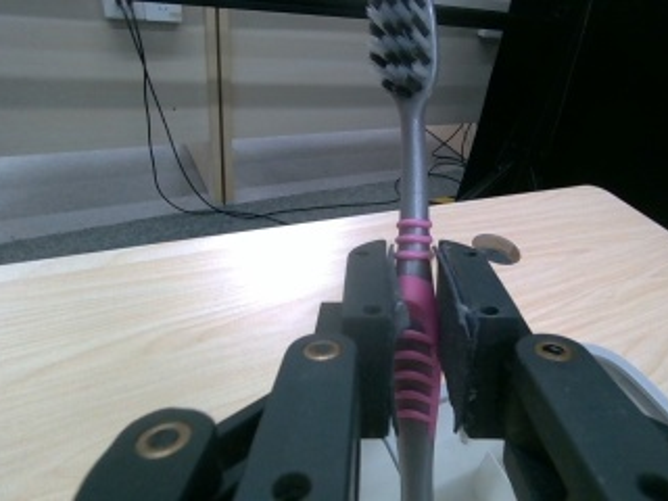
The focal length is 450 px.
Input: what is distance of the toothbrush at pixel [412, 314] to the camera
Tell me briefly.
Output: Estimated at 9.4 centimetres.
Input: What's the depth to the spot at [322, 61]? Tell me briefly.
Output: Roughly 141.2 centimetres from the viewpoint.
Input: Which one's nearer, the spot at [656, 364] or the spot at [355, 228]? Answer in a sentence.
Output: I'd say the spot at [656, 364].
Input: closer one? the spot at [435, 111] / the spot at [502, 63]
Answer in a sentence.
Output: I'd say the spot at [502, 63].
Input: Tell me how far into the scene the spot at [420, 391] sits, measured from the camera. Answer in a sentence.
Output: I'd say 9.1 centimetres.
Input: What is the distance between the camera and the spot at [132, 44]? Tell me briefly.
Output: 117.2 centimetres.
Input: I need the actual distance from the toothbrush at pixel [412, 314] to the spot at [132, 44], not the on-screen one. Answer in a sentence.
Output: It's about 130.9 centimetres.
